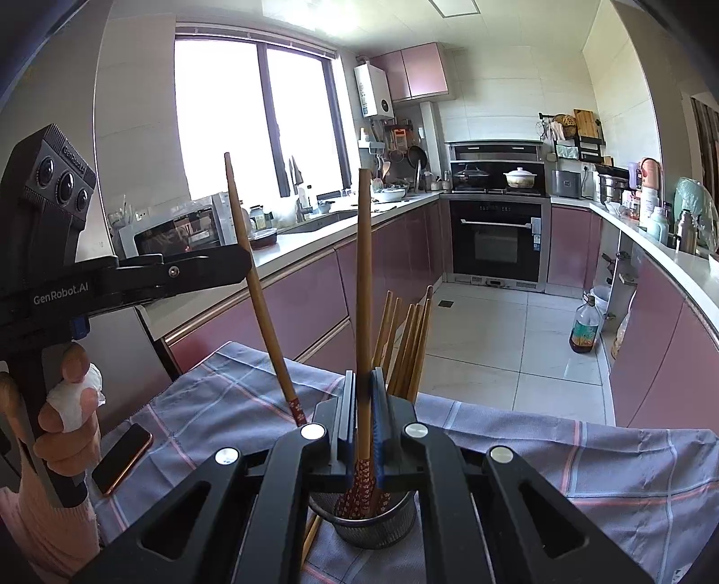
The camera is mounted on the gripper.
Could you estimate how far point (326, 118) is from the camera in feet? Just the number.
6.1
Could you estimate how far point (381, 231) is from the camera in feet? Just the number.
4.5
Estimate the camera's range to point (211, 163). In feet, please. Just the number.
3.8
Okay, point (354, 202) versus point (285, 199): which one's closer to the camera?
point (285, 199)
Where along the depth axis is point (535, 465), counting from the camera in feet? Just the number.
0.7
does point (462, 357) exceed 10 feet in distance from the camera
no
